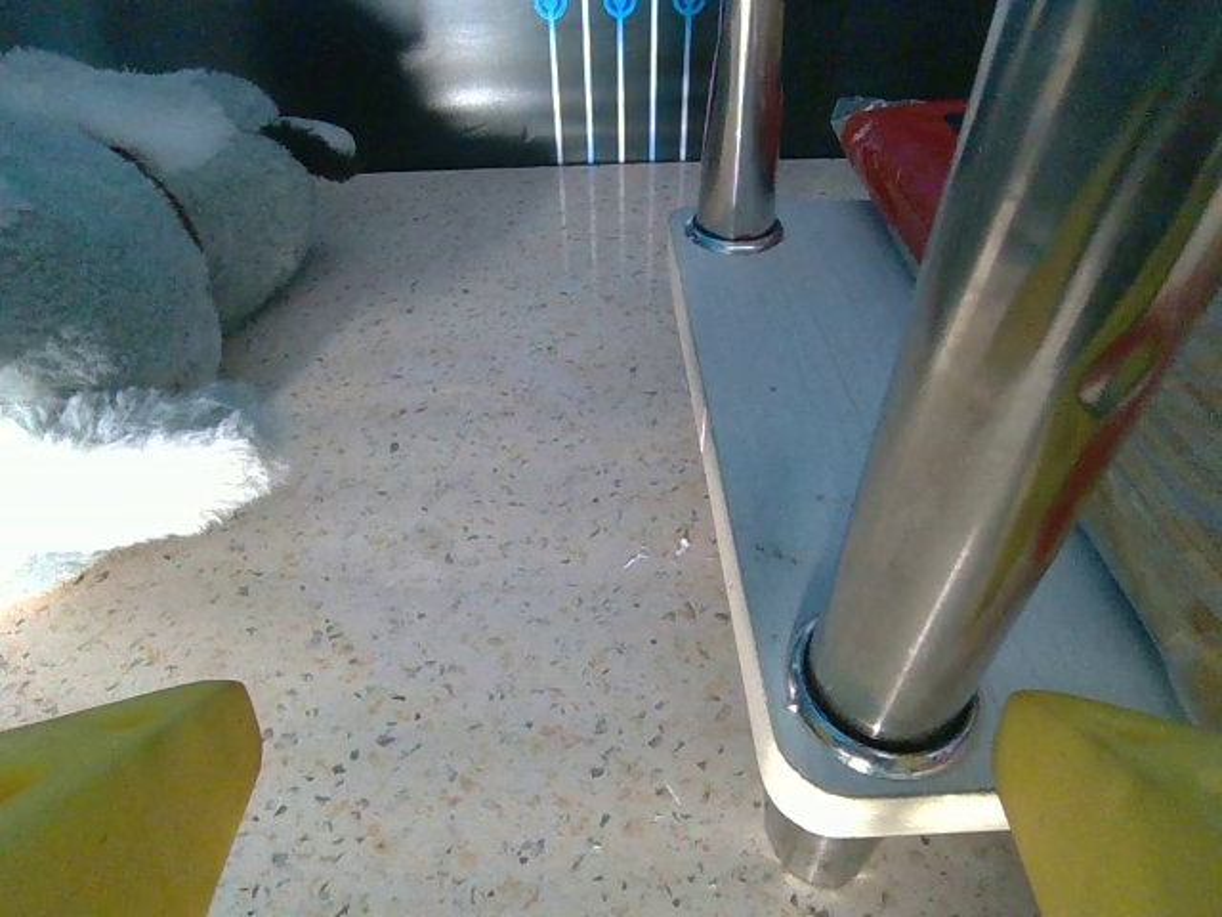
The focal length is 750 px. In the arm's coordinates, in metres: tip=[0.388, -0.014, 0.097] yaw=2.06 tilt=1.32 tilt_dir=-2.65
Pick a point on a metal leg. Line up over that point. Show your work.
Metal leg: at (736, 211)
Where the gripper would land: below the picture
Error right in the picture ≈ 0.035 m
Error up in the picture ≈ 0.178 m
Picture right, in the arm's axes = (cos(yaw), sin(yaw)) = (cos(2.06), sin(2.06)) = (-0.470, 0.883)
Picture up, in the arm's axes = (-sin(yaw), cos(yaw)) = (-0.883, -0.470)
Move = error right × picture right + error up × picture up = 0.035 × (-0.470, 0.883) + 0.178 × (-0.883, -0.470) = (-0.174, -0.053) m
New position = tip + move = (0.388, -0.014) + (-0.174, -0.053) = (0.214, -0.067) m
Distance to move = √((-0.174)² + (-0.053)²) = 0.182 m
Already lined up (within 0.02 m)? 0.182 ≥ 0.02, so no
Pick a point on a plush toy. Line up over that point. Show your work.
Plush toy: at (159, 190)
Where the gripper would land: below the picture
Error right in the picture ≈ -0.157 m
Error up in the picture ≈ 0.196 m
Picture right, in the arm's axes = (cos(yaw), sin(yaw)) = (cos(2.06), sin(2.06)) = (-0.470, 0.883)
Picture up, in the arm's axes = (-sin(yaw), cos(yaw)) = (-0.883, -0.470)
Move = error right × picture right + error up × picture up = -0.157 × (-0.470, 0.883) + 0.196 × (-0.883, -0.470) = (-0.099, -0.231) m
New position = tip + move = (0.388, -0.014) + (-0.099, -0.231) = (0.289, -0.245) m
Distance to move = √((-0.099)² + (-0.231)²) = 0.251 m
Already lined up (within 0.02 m)? 0.251 ≥ 0.02, so no
